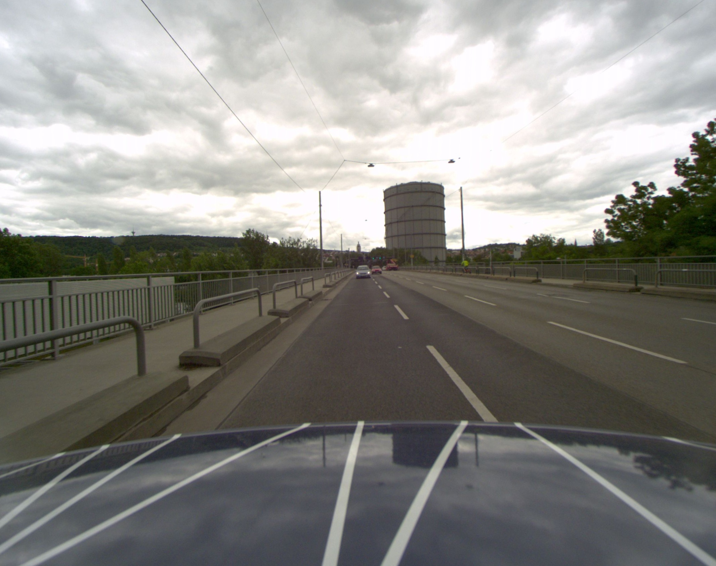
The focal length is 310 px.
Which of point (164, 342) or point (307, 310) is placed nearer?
point (164, 342)

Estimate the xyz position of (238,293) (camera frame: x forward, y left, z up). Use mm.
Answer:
(12481, 4866, -423)

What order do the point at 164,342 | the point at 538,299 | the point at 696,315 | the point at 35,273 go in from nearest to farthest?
the point at 164,342 → the point at 696,315 → the point at 538,299 → the point at 35,273

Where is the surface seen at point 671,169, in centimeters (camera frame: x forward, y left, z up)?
(1522, -1603, 579)

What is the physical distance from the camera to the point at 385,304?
42.4 ft

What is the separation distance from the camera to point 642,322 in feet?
25.4

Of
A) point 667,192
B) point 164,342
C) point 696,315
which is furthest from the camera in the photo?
point 667,192

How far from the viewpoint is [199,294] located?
9.47 meters

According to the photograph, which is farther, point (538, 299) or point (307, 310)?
point (538, 299)

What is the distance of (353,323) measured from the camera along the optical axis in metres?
8.96

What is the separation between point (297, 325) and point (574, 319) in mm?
7595

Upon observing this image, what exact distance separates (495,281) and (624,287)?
9359mm

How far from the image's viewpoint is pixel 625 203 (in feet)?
54.8

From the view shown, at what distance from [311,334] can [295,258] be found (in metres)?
32.8

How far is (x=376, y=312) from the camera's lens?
1091 cm

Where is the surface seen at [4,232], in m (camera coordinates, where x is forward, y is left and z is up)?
(38.66, 44.56, 6.37)

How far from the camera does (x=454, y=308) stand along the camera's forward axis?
11.0 meters

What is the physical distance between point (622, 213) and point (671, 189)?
4963mm

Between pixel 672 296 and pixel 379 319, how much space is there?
10288mm

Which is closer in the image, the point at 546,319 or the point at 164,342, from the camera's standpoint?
the point at 164,342

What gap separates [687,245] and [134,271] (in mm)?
60996

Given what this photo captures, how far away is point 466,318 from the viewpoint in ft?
29.4

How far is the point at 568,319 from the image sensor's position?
8.29 metres
